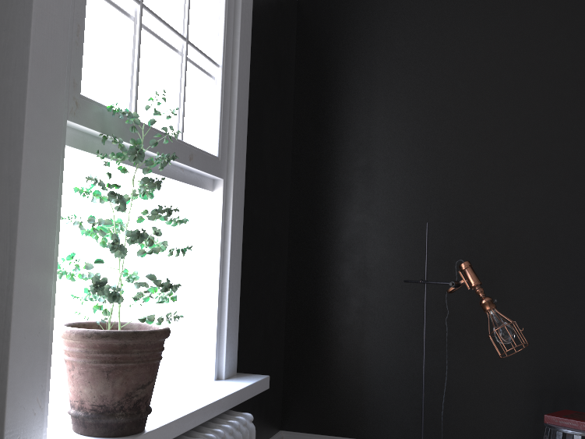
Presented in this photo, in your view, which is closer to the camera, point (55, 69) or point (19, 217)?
point (19, 217)

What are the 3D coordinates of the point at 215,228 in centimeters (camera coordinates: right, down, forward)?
(-38, 4, 342)

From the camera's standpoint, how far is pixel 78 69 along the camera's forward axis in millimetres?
2171

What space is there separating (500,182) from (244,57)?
203 centimetres

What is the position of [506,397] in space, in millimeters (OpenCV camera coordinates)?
(1391, 1155, 4545)

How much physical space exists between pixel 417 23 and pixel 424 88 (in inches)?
18.8

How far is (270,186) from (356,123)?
85 cm

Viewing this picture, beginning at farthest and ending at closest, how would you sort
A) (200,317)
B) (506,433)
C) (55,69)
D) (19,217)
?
(506,433) → (200,317) → (55,69) → (19,217)

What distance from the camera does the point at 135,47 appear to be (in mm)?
2580

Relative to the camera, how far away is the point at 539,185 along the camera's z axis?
4.60 m

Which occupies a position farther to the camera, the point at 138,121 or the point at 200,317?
the point at 200,317

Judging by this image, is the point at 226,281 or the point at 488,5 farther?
the point at 488,5

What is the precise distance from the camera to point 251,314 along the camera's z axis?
4.23 m

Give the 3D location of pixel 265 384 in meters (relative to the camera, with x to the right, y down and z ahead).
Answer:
(-0.14, 0.84, 3.53)

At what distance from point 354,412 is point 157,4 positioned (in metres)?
3.15

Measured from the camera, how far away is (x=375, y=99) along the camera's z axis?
16.2ft

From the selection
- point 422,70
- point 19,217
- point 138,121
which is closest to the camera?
point 19,217

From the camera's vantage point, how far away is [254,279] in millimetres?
4274

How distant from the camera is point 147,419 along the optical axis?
2.46 meters

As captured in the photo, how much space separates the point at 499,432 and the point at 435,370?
548mm

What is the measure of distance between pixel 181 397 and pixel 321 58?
2.97 metres

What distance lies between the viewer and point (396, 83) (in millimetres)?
4895

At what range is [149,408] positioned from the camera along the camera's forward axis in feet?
7.56
